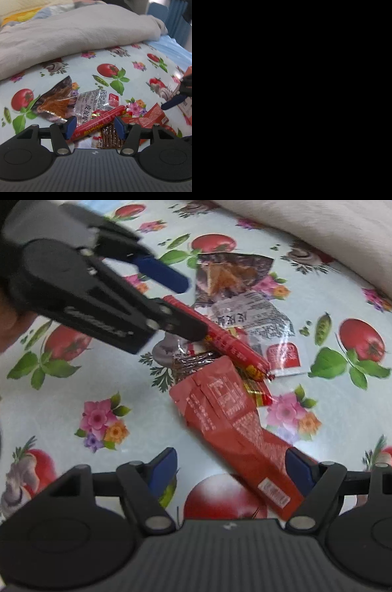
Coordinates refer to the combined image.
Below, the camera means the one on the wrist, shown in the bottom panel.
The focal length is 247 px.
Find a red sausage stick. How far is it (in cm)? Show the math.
Pixel: (227, 341)
Edge pixels: (211, 346), (225, 329)
Size in the image = √((225 − 211)² + (346 − 329)²) = 22 px
True size ≈ 2.0 cm
Distance from the camera = focal length × true size ÷ size in the image = 247 × 2.0 ÷ 22 = 22.5 cm
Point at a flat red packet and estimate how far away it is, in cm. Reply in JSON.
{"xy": [236, 433], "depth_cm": 18.6}
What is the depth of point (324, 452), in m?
0.21
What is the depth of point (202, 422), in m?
0.19
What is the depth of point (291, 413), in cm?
22.0
